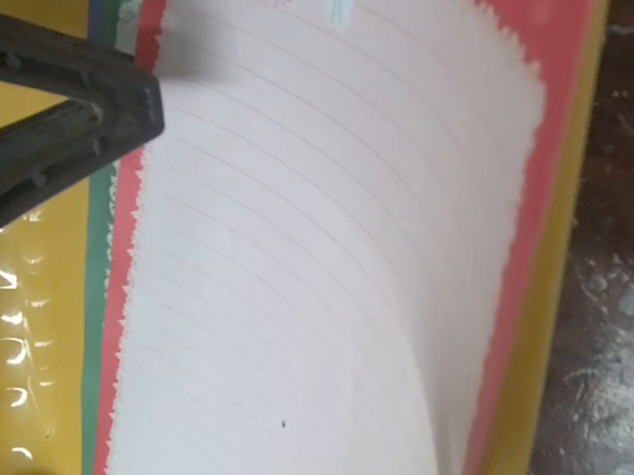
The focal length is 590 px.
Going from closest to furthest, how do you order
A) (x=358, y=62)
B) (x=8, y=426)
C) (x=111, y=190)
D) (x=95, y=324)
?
1. (x=358, y=62)
2. (x=111, y=190)
3. (x=95, y=324)
4. (x=8, y=426)

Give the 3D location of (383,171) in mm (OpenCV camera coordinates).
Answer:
(18, -16, 149)

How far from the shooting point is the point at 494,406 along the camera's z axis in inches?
3.05

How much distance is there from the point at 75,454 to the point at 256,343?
130 mm

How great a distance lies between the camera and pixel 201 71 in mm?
178

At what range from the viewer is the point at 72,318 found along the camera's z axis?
25.0 centimetres

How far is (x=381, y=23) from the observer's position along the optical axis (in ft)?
0.461

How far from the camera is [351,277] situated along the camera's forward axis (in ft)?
0.535

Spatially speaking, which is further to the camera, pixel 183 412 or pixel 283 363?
pixel 183 412

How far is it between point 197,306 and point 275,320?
0.104 feet

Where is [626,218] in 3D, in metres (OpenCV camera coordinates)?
(0.072, -0.004, 0.126)

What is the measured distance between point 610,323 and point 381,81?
0.079m

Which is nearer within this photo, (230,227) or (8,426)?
(230,227)

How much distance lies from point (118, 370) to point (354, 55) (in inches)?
5.86

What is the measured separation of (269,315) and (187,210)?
1.60 inches

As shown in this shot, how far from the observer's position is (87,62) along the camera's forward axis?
0.490ft

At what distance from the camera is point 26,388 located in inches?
10.99

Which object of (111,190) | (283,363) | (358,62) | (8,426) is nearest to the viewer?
(358,62)

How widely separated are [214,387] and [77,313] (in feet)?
0.237

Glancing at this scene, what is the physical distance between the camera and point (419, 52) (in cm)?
13.6

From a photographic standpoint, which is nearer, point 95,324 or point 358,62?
point 358,62

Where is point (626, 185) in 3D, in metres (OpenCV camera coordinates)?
(0.072, -0.011, 0.125)

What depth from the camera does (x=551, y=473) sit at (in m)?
0.152
